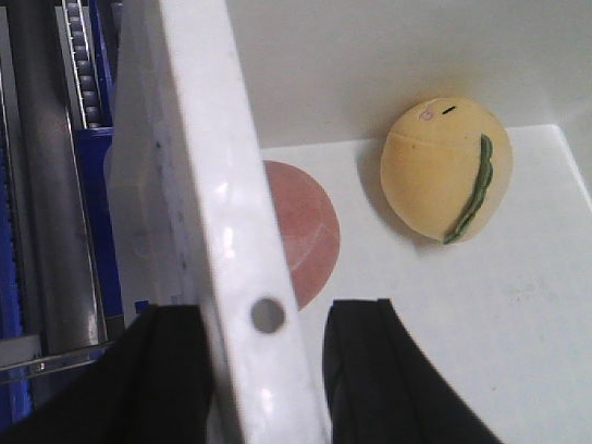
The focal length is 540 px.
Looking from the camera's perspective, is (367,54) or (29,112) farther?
(29,112)

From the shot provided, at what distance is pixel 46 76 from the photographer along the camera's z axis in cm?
39.8

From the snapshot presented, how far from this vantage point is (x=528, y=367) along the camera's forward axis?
0.357m

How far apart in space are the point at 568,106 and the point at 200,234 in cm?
38.5

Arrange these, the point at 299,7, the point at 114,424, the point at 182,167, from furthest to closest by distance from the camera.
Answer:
the point at 299,7, the point at 182,167, the point at 114,424

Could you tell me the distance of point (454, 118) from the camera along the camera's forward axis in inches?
12.61

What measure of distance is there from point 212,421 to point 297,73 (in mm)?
208

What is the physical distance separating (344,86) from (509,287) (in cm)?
18.3

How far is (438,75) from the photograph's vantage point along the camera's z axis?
30.9 centimetres

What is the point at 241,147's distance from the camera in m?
0.102

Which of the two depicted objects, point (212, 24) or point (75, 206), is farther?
point (75, 206)

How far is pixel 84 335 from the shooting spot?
13.38 inches

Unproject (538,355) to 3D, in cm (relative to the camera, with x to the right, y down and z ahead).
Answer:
(15.6, 8.6, 36.2)

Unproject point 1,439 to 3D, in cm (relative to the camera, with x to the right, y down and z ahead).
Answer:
(-3.6, 2.7, 6.6)

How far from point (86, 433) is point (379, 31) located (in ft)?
0.760

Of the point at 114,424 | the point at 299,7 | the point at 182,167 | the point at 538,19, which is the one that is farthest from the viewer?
the point at 538,19

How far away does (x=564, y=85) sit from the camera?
1.201 feet

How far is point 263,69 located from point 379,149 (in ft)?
0.420

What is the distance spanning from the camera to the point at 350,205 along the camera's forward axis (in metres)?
0.345

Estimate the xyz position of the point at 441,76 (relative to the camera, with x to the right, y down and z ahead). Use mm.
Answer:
(83, -83, 311)

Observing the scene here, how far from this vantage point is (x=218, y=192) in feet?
0.319

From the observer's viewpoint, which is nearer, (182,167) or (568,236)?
(182,167)

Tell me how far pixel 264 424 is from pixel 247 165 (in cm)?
4.5
